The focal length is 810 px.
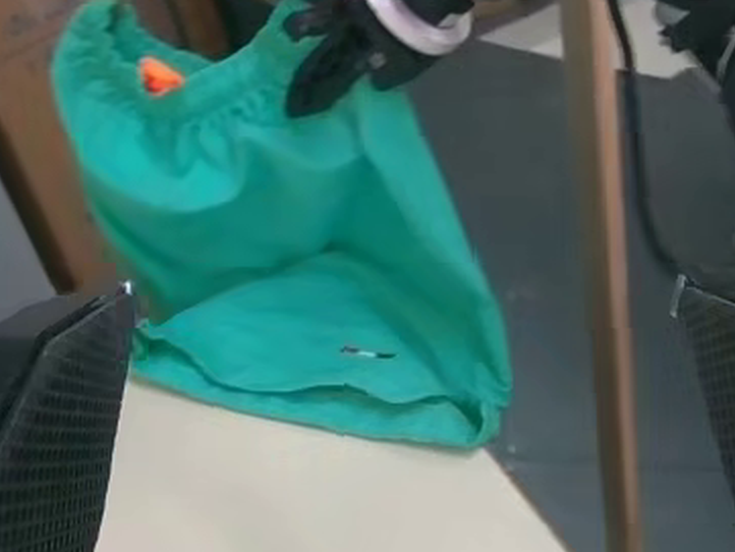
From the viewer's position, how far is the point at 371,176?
45.3cm

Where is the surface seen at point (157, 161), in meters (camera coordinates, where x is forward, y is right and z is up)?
(0.481, -0.127, 0.069)

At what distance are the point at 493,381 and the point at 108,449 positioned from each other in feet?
1.181

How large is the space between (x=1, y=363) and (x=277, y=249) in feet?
1.489

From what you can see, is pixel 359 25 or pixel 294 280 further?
pixel 294 280

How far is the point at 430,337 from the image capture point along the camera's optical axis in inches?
18.40

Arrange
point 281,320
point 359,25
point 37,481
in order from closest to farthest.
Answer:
point 37,481, point 359,25, point 281,320

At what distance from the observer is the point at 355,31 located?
37.6 centimetres

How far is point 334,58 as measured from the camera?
0.397 meters

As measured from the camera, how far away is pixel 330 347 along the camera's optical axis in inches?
18.85

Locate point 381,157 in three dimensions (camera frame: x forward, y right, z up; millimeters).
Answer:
(440, 8, 65)

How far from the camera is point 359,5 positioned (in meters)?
0.355

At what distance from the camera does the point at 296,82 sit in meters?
0.424

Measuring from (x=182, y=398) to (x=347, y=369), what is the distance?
0.338 feet

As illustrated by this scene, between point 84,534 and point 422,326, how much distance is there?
1.297 feet

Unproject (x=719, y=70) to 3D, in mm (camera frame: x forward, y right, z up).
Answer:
(321, 141, 83)

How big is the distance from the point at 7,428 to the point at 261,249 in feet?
1.509

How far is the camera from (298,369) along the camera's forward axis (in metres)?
0.466

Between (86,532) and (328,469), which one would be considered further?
(328,469)

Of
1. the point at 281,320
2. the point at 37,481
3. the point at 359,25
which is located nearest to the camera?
the point at 37,481

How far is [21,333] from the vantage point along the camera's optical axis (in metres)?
0.079

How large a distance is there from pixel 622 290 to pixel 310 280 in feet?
1.176

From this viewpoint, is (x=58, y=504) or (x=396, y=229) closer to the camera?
(x=58, y=504)
